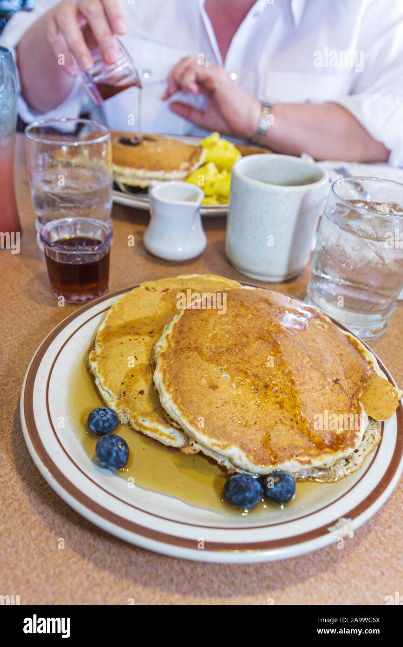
Estimate the small glass of syrup at pixel (77, 257)'s real width, not how big it looks in the image.
5.1 centimetres.
What's the white ceramic creamer pitcher's width?
4.6 centimetres.
What gripper opening do I need for the gray ceramic mug?
7.7 centimetres.
Whats the length of the white ceramic creamer pitcher
7.2 centimetres.
Tell me if the glass of ice water at pixel (69, 170) is wider than 6 centimetres. Answer yes or no.
Yes.
Which is nearer to us in this shot, the small glass of syrup at pixel (77, 257) or the pancake at pixel (136, 352)?
The pancake.
